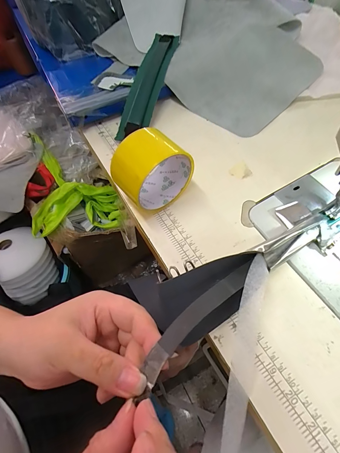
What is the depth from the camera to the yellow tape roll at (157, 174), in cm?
30.4
